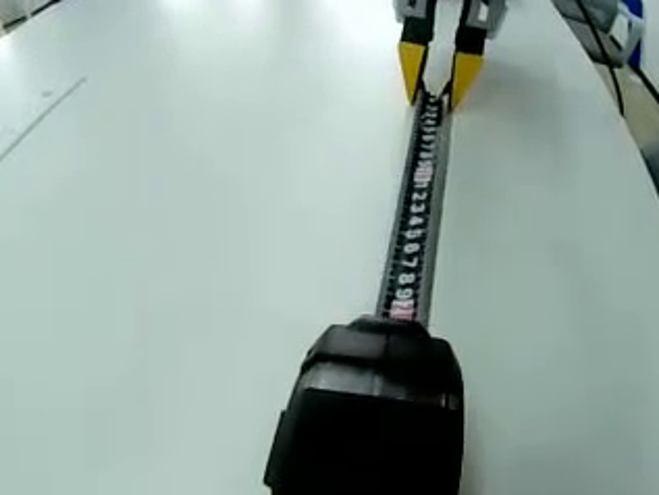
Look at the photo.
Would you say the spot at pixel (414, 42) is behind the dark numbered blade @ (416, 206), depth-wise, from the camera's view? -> Yes
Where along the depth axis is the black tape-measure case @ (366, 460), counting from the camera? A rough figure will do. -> It's about 8 cm away.
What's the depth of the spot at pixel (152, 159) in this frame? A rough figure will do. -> Somewhere near 31 cm.
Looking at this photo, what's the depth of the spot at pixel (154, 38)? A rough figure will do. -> About 52 cm from the camera.
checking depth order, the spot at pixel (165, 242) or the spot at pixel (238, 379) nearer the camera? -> The spot at pixel (238, 379), it seems.
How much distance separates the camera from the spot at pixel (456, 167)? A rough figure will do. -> It's about 29 cm away.
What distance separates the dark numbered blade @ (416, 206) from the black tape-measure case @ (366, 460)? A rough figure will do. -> About 18 cm apart.
